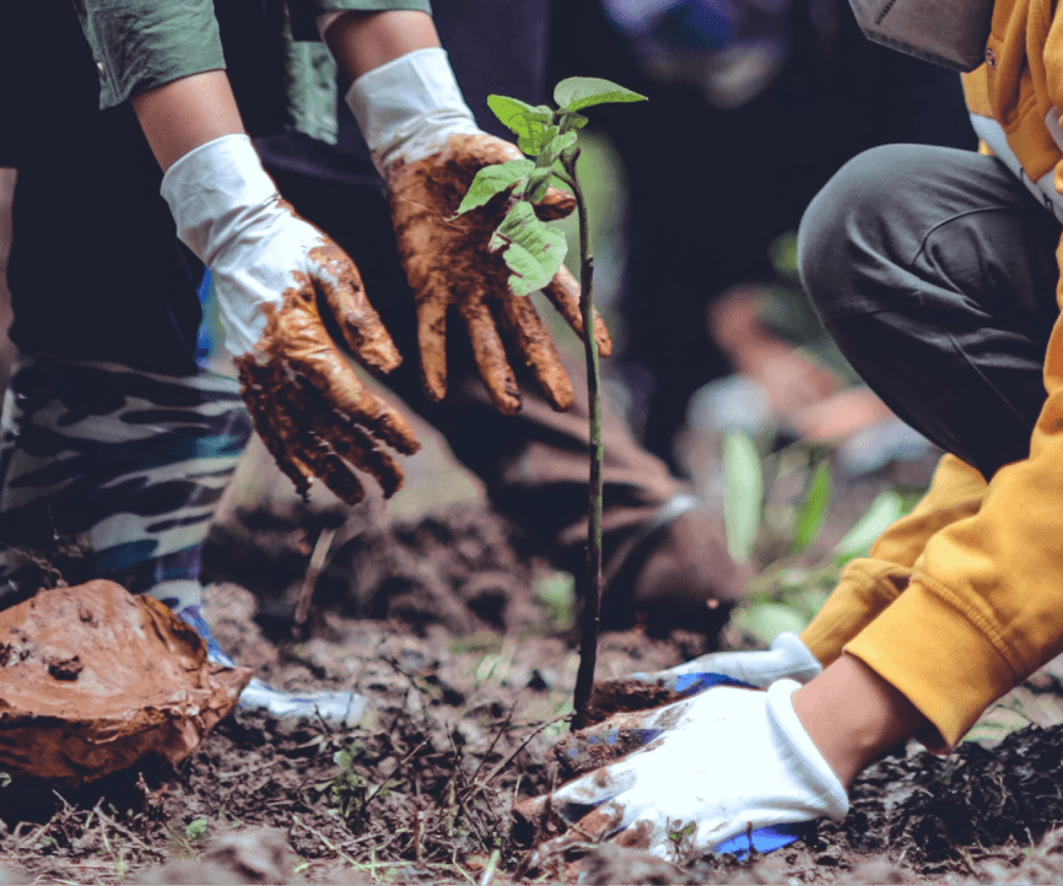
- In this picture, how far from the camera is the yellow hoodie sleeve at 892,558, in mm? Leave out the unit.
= 872
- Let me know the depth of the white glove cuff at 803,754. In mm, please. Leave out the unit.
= 655
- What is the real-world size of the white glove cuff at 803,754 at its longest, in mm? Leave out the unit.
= 83
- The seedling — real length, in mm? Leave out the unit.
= 361
